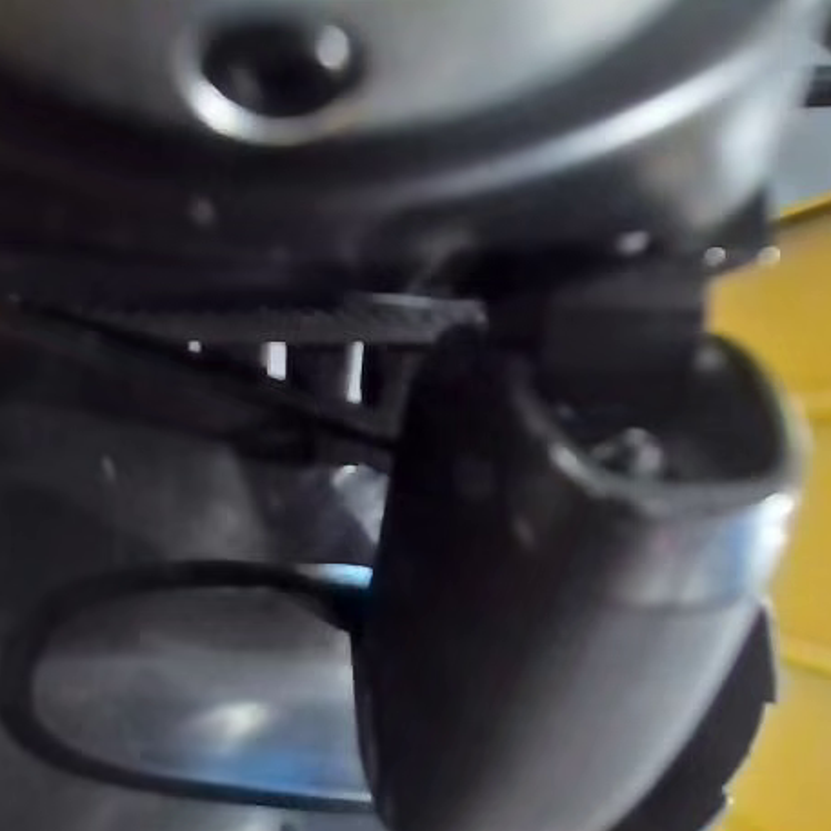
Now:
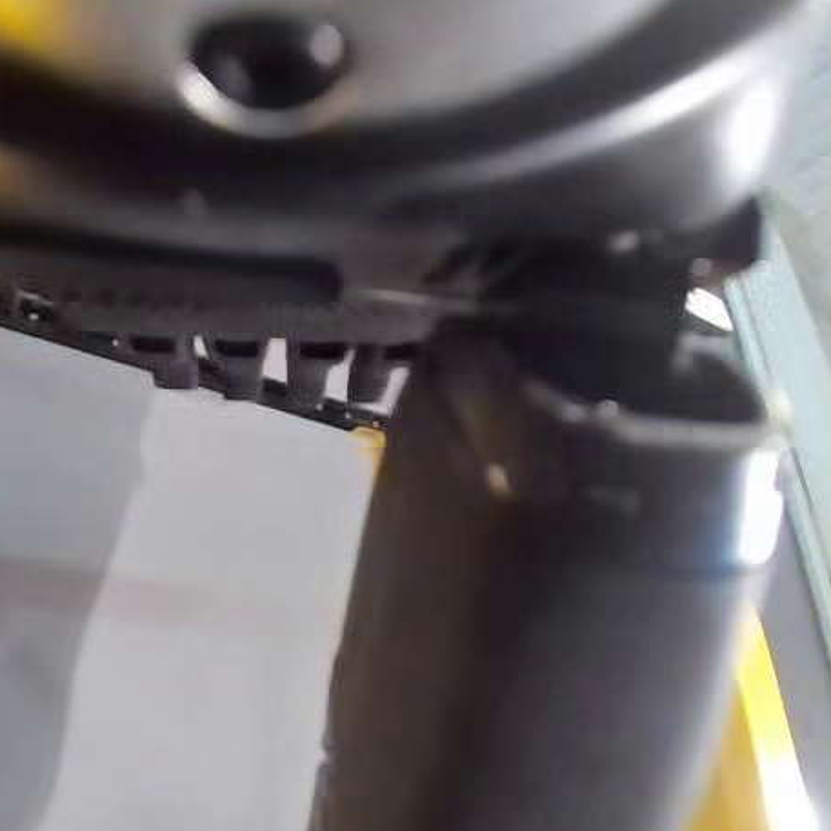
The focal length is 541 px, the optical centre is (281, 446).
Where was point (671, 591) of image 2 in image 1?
moved
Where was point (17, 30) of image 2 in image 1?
moved
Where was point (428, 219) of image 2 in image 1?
on the gripper
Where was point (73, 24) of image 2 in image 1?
moved
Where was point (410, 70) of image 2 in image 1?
moved
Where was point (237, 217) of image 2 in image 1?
moved
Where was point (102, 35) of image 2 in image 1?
moved
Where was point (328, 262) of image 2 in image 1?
on the gripper
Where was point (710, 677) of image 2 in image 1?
moved
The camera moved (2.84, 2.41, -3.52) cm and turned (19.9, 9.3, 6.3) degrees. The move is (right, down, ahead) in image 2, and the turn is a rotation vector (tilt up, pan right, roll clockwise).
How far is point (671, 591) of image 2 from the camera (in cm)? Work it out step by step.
Same point in image 1: it moved, so can't triangulate
Depth by eye ≈ 4.4 cm
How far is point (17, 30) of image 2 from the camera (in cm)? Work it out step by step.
Same point in image 1: it moved, so can't triangulate
Depth by eye ≈ 4.1 cm
